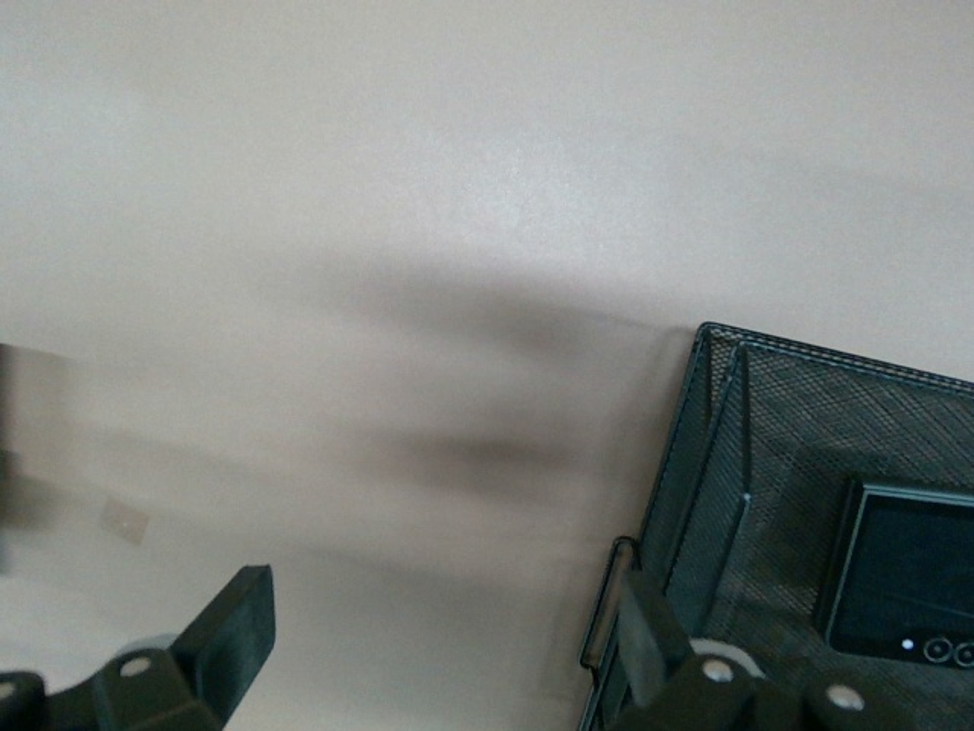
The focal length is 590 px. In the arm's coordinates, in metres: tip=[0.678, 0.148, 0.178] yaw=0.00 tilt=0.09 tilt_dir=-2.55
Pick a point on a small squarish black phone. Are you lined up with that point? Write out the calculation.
Small squarish black phone: at (903, 593)
Where the gripper would land: (492, 418)
Offset right in the picture ≈ 0.188 m
Offset up in the picture ≈ -0.059 m
Picture right, in the arm's axes = (cos(yaw), sin(yaw)) = (cos(0.00), sin(0.00)) = (1.000, 0.000)
Picture up, in the arm's axes = (-sin(yaw), cos(yaw)) = (0.000, 1.000)
Move = offset right · picture right + offset up · picture up = 0.188 · (1.000, 0.000) + (-0.059) · (0.000, 1.000) = (0.188, -0.059) m
New position = tip + move = (0.678, 0.148) + (0.188, -0.059) = (0.866, 0.089) m
Length of the move = √(0.188² + (-0.059)²) = 0.197 m
Lined up (within 0.02 m)? 0.197 ≥ 0.02, so no
